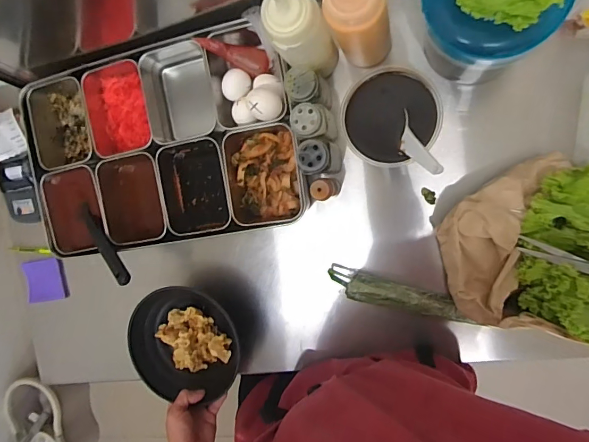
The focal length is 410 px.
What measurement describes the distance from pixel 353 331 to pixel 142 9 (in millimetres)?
600

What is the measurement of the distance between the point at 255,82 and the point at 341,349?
0.43m

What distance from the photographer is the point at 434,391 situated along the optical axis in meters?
0.37

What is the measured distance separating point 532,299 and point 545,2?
0.999ft

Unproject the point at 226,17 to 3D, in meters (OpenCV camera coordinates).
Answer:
(-0.097, -0.289, 0.579)

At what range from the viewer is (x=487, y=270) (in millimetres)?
488

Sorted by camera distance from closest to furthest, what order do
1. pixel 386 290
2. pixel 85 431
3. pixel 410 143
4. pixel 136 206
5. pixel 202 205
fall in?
pixel 410 143, pixel 386 290, pixel 202 205, pixel 136 206, pixel 85 431

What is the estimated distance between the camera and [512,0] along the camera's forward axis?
13.95 inches

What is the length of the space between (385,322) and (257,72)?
41.9 centimetres

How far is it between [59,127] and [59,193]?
11.7 centimetres

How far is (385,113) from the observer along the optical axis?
1.597ft

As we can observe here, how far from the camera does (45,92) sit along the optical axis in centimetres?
66.7

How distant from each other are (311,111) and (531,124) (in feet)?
1.11

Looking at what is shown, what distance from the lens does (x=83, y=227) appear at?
0.67m

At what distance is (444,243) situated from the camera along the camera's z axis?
52.9 centimetres

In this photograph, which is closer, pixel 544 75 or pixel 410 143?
pixel 410 143

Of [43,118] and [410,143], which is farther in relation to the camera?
[43,118]

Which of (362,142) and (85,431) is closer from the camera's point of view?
(362,142)

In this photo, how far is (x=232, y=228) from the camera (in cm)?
58.6

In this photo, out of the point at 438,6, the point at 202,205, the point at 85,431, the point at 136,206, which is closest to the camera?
the point at 438,6

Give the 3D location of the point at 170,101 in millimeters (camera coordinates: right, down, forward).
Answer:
(-195, -187, 641)

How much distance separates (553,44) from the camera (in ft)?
1.78

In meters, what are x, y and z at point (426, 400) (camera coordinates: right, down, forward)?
(0.115, 0.156, 0.354)
